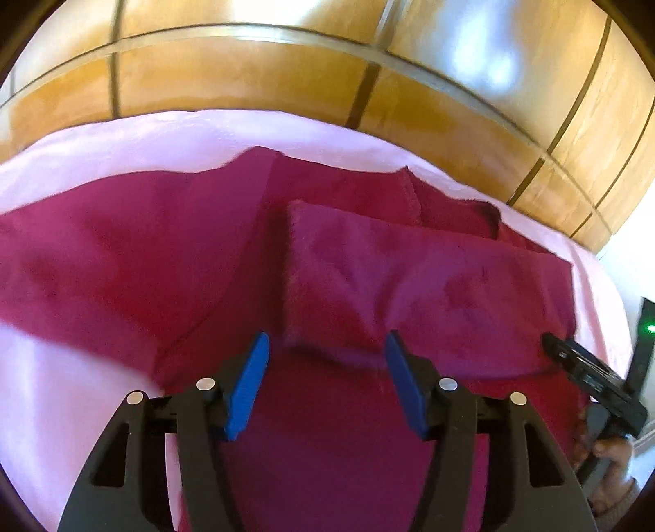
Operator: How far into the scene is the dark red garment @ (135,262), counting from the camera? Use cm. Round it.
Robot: 12
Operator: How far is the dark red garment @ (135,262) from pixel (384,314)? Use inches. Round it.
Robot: 6
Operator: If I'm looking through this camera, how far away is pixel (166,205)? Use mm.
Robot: 147
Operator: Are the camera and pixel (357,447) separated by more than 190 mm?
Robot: No.
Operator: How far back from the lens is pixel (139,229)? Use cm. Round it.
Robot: 13
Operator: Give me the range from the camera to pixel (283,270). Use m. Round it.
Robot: 0.14
